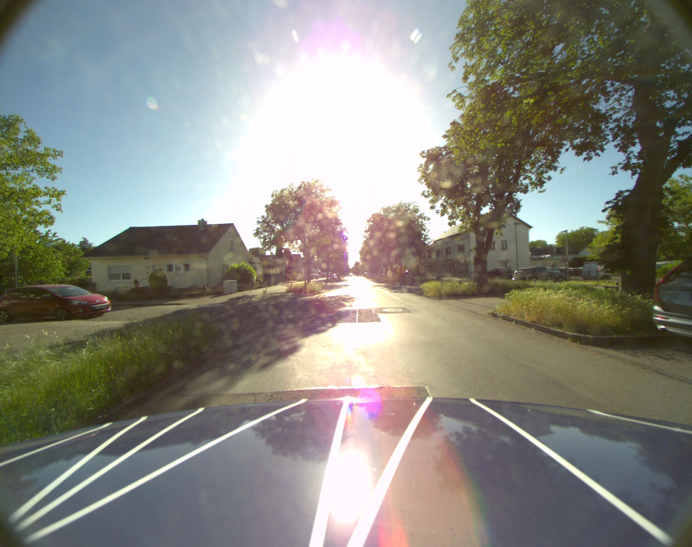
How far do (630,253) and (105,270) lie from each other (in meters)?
33.0

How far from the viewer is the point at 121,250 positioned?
22.0 meters

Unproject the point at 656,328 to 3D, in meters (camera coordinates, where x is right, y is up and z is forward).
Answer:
(5.27, -0.88, 4.14)

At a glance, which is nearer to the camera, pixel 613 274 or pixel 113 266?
pixel 613 274

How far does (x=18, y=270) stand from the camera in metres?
16.8

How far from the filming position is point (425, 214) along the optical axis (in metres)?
32.7

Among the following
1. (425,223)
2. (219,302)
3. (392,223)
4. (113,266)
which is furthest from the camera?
(425,223)

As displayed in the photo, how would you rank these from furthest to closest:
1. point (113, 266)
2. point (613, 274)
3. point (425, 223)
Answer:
point (425, 223) → point (113, 266) → point (613, 274)

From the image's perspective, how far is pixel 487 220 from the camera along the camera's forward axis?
590 inches

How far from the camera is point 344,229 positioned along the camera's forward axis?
23.9 metres

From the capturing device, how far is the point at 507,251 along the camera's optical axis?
3646 cm

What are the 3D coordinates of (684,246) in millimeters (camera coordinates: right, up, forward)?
(42943, 3826, 30971)

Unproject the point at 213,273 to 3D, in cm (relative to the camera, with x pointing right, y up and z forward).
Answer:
(-1221, 26, 2215)

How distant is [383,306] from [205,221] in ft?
75.9

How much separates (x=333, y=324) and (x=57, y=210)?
10.8 m

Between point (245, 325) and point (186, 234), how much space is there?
2081cm

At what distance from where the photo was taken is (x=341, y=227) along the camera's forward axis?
23.4 meters

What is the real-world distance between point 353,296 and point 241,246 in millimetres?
17679

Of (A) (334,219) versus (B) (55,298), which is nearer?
(B) (55,298)

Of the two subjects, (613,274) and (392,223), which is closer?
(613,274)

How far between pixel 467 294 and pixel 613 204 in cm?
774

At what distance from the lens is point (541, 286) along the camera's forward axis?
42.2 feet

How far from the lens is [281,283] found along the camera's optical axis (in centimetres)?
3394
